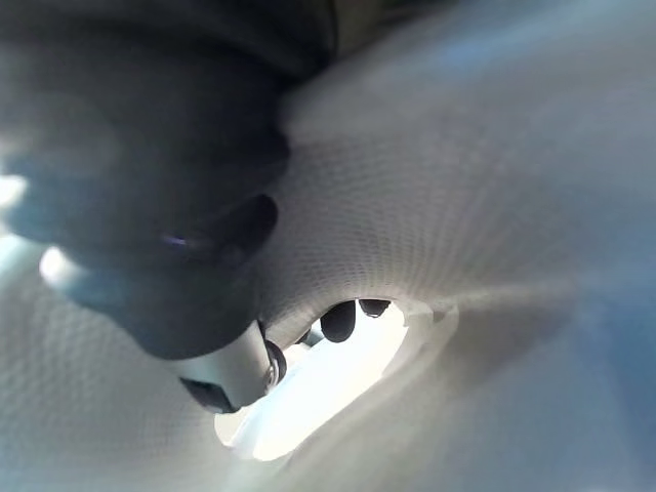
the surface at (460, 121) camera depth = 6.1 centimetres.
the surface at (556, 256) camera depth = 8.6 centimetres.
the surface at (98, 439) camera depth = 6.3 centimetres.
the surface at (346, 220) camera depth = 7.9 centimetres.
